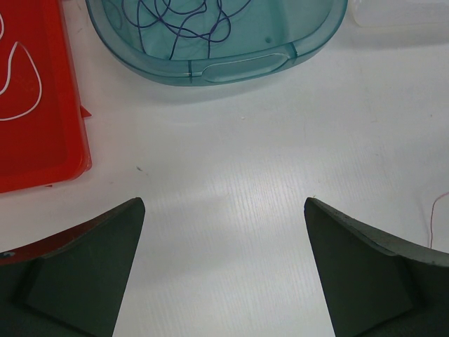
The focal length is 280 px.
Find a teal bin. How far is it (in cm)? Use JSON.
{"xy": [273, 35], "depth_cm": 34.9}
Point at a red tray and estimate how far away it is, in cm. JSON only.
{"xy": [44, 149], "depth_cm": 29.5}
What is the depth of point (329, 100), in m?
0.349
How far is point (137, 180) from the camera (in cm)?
31.0
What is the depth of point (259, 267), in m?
0.316
